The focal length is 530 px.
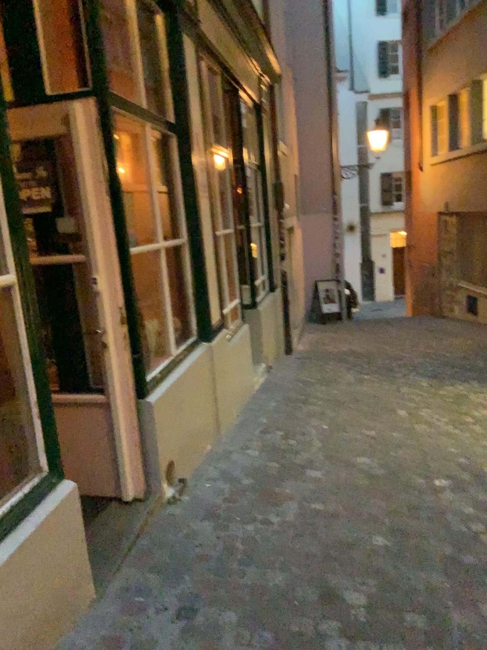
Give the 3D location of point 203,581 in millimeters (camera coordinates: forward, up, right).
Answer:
(2264, -1115, -167)

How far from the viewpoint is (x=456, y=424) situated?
14.2 feet

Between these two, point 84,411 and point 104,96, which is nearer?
point 104,96

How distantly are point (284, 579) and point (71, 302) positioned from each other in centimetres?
175

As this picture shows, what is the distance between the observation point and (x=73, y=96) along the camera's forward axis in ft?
8.20

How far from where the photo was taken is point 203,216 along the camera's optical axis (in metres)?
3.92

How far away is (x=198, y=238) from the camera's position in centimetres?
395

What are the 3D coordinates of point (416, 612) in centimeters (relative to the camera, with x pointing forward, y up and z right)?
(206, -113, 67)

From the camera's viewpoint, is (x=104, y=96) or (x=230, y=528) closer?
(x=104, y=96)

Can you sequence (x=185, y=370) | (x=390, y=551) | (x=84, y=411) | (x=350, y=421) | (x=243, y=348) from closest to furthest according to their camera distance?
(x=390, y=551)
(x=84, y=411)
(x=185, y=370)
(x=350, y=421)
(x=243, y=348)

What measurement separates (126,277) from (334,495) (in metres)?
1.71

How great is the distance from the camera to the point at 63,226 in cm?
280

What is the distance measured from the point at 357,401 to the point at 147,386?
2.54 metres

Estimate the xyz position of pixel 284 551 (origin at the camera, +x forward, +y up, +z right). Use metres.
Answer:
(2.50, -1.09, 0.19)

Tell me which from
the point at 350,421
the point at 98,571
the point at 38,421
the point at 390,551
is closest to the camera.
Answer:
the point at 38,421

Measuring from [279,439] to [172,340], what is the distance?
44.2 inches

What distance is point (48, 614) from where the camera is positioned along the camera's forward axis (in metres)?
1.85

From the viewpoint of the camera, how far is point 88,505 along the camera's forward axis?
2883 millimetres

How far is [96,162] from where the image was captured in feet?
8.39

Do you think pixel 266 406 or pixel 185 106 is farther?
pixel 266 406

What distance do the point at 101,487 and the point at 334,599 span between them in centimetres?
142

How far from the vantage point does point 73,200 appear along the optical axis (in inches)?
109

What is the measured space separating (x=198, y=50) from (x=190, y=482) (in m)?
3.05
